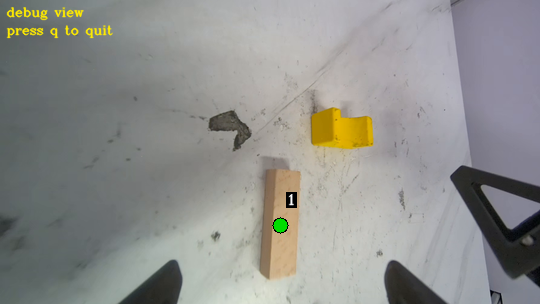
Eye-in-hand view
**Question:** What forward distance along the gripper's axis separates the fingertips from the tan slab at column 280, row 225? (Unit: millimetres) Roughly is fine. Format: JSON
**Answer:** {"answer_mm": 57}

